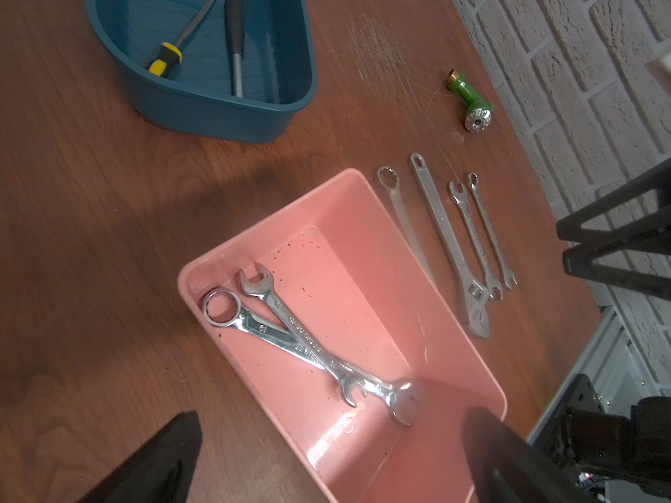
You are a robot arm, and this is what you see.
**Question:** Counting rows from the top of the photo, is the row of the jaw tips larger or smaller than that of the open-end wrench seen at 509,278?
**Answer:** Larger.

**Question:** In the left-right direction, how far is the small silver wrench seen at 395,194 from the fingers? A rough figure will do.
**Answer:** Right 7 centimeters.

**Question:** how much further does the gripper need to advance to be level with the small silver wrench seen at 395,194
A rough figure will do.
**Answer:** 29 centimeters.

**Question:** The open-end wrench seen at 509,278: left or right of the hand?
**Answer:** Right.

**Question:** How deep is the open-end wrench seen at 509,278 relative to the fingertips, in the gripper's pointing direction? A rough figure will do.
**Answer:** 30 centimeters.

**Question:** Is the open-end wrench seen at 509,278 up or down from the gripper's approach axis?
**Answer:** Down.

